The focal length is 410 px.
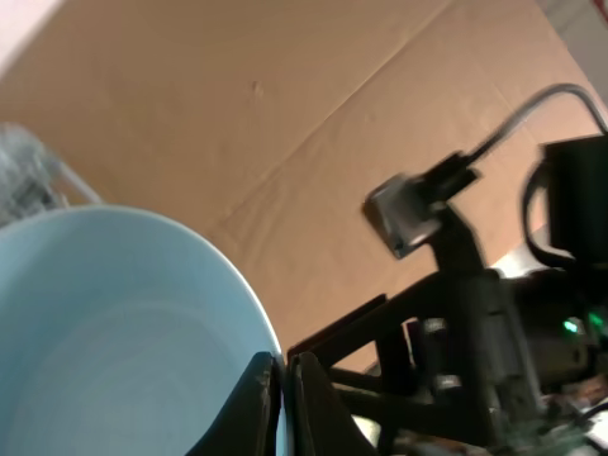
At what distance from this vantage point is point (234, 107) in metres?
0.660

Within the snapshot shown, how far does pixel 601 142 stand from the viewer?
200mm

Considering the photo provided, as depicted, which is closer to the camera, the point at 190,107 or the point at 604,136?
the point at 604,136

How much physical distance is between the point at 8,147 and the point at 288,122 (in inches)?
15.50

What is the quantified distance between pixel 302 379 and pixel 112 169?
689 mm

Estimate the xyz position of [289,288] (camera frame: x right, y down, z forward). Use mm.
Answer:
(-28, 110, 757)

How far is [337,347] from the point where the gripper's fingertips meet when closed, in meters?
0.081

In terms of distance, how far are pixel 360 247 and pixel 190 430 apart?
62.9 centimetres

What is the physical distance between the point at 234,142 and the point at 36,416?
58.0cm

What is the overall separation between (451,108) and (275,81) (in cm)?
29.1

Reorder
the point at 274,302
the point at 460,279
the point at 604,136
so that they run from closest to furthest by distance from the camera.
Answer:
the point at 460,279 < the point at 604,136 < the point at 274,302

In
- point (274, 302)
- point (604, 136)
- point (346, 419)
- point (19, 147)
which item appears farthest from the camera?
point (274, 302)

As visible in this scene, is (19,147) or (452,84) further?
(452,84)

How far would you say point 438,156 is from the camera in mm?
704

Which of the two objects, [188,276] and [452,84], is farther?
[452,84]

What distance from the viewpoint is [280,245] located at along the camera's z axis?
732 millimetres

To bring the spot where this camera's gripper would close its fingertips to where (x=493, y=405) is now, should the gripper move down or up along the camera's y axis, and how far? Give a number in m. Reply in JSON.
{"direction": "down", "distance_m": 0.033}

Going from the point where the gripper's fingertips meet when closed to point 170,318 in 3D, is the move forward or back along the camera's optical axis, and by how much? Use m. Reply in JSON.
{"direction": "forward", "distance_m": 0.043}

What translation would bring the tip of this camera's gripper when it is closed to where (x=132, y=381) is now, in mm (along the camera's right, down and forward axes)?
(-53, 18, 41)

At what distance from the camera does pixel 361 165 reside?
0.701 m

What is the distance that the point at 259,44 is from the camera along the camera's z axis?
63.5 cm

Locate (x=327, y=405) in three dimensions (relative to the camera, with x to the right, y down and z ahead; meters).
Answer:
(0.004, 0.029, 0.067)

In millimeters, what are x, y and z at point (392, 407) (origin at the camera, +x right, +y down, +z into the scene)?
(35, 71, 165)

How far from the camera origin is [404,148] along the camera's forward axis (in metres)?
0.697

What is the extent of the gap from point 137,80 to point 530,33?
62.3cm

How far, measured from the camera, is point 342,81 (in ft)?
2.160

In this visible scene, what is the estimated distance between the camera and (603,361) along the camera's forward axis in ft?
0.667
